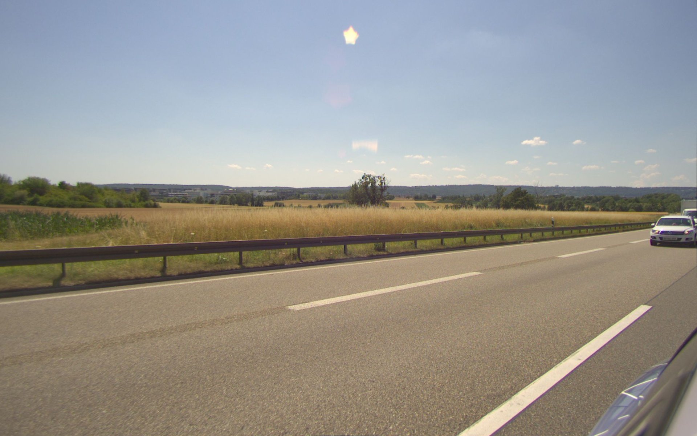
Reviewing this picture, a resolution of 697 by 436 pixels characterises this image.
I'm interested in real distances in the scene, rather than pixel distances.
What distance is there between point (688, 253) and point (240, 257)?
1746 centimetres

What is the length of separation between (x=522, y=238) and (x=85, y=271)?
21.9 metres

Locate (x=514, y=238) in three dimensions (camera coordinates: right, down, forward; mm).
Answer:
(9930, 1375, 20950)

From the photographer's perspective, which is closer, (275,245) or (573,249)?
(275,245)

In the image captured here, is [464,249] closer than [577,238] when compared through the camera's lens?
Yes

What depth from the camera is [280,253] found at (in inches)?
446

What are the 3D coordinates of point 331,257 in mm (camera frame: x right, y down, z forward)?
(-407, 1375, 11742)

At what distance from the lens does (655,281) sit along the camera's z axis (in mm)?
8354

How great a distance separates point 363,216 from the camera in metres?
18.2

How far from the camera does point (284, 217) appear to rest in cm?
1542

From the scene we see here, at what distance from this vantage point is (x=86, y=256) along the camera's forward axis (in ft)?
25.0

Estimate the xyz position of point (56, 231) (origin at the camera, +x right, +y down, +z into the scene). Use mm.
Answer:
(-13939, 843, 17470)

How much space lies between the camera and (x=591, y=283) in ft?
26.5

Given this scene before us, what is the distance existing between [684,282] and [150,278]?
12.1 metres

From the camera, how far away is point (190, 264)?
9.42 m

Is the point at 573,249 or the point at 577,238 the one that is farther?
the point at 577,238

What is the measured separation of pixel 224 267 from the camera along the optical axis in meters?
9.48

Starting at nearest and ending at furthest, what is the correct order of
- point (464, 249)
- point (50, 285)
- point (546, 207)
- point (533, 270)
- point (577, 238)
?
point (50, 285) < point (533, 270) < point (464, 249) < point (577, 238) < point (546, 207)

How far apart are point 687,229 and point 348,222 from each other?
687 inches

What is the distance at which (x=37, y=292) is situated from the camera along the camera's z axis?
689 centimetres

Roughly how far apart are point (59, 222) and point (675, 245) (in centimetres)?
3220

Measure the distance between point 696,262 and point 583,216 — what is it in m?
30.9

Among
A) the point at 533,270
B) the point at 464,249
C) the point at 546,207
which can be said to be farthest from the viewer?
the point at 546,207
